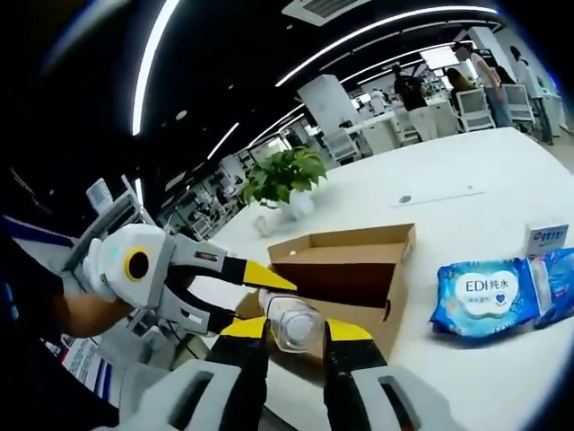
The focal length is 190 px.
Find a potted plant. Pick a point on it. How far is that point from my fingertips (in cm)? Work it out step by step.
Where the fingertips would meet: pixel (311, 308), depth ≈ 12.8 cm
Potted plant: pixel (280, 181), depth ≈ 70.6 cm
Forward = object depth − fingertip depth = 70.6 − 12.8 = 57.8 cm
Right of the fingertips ≈ -6.8 cm
Down from the fingertips ≈ -24.1 cm
Distance = √(forward² + right² + down²) = √(57.8² + (-6.8)² + (-24.1)²) = 63.0 cm
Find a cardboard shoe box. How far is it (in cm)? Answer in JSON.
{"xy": [345, 273], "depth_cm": 30.6}
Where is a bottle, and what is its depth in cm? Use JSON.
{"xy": [298, 323], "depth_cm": 10.5}
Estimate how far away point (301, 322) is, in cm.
10.5
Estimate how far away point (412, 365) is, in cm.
17.2
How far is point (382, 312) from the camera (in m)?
0.272
